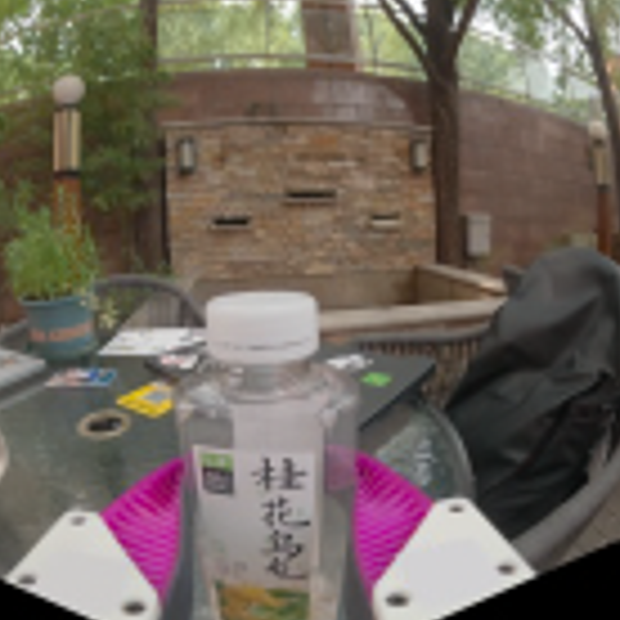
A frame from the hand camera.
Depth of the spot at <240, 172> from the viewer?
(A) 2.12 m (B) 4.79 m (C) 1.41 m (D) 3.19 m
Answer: (D)
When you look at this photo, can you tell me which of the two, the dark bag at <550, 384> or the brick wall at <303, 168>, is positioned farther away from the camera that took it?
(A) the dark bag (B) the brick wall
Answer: (B)
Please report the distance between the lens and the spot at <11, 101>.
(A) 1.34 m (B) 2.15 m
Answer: (B)
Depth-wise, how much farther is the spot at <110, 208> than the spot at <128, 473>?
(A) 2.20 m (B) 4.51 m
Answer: (A)
